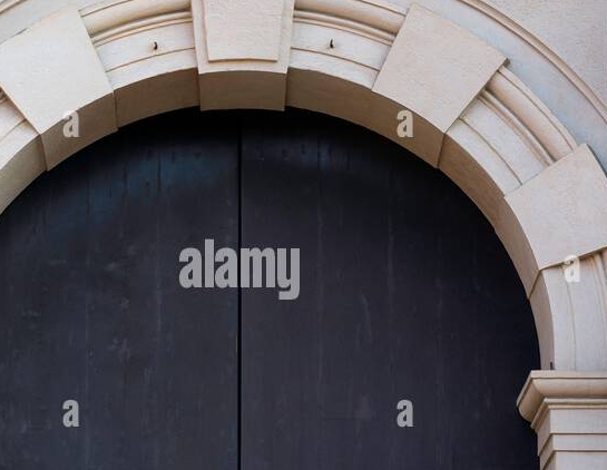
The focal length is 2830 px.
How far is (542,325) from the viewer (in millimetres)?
12020

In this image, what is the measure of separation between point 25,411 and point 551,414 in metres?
2.27

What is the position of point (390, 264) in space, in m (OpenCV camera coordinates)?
(0.38, 0.13, 12.31)

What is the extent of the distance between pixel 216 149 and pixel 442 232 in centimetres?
106

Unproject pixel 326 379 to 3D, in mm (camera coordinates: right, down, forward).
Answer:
(101, 623, 12203)

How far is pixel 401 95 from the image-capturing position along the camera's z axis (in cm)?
1204

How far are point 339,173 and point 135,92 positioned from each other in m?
0.98

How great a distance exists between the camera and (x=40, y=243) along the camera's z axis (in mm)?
12333

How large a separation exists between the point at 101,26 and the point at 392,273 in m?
1.65

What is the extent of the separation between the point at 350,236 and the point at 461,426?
0.96 m

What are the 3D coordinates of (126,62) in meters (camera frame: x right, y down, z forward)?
(-0.76, -0.73, 12.09)

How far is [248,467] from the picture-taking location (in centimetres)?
1211

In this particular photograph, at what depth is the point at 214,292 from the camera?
12282mm

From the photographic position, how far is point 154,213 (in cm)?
1237

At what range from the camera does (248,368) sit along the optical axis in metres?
12.2

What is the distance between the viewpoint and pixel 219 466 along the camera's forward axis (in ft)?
39.7

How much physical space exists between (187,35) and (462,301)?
1.65 meters

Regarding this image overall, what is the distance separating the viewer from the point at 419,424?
1214 centimetres
